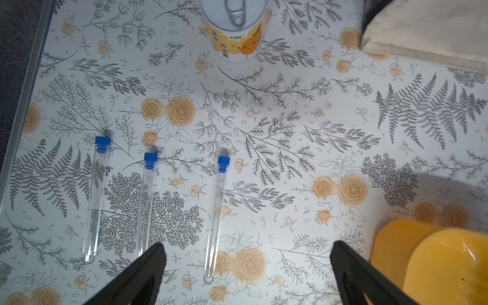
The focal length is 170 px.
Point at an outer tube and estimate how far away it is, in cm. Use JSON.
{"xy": [216, 218], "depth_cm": 23.1}
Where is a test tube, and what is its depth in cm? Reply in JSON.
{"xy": [102, 141], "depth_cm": 22.8}
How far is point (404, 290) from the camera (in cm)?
17.3
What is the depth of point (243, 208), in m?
0.238
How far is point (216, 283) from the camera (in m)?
0.236
